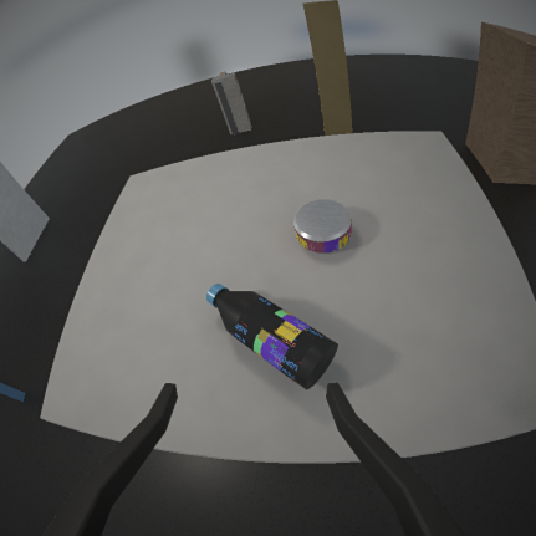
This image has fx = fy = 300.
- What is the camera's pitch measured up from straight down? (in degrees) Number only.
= 38
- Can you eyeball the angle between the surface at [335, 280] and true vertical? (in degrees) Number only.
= 90
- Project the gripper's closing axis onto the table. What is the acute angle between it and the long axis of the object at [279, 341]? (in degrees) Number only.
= 41
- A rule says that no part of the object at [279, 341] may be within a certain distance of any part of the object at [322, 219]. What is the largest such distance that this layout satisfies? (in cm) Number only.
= 10.6
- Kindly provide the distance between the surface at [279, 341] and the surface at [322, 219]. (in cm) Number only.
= 19.9
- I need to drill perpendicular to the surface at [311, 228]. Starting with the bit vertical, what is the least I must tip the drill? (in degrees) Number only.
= 1
